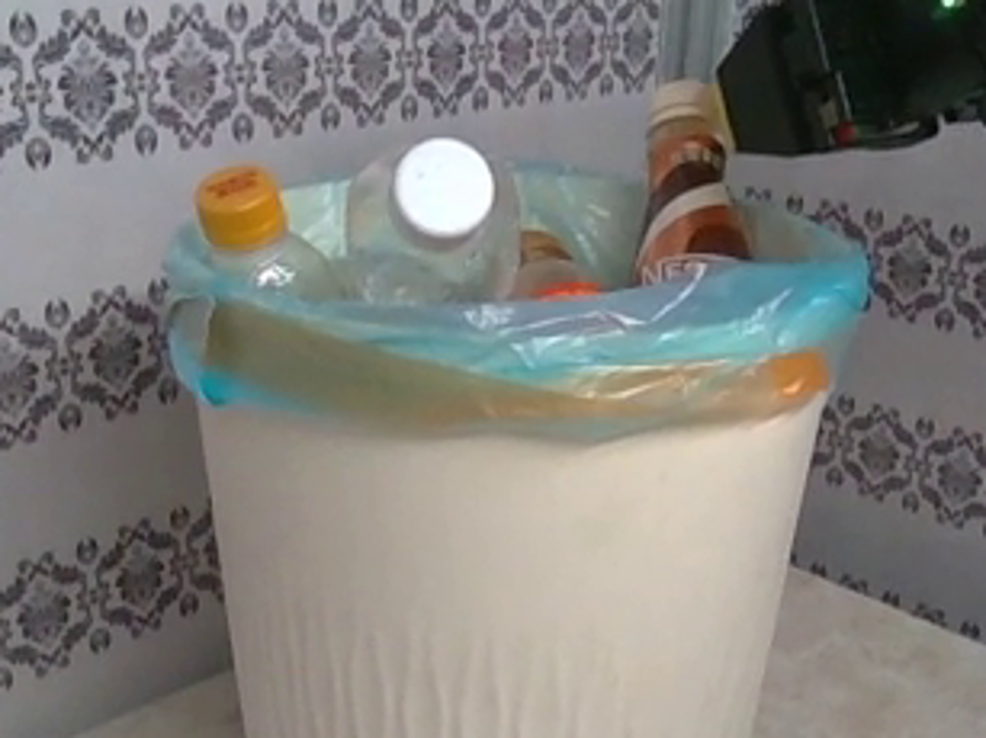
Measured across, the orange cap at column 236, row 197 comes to 2.8 cm.
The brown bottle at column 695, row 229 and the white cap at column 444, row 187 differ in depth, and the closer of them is the white cap.
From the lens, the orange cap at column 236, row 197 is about 44.7 cm away.
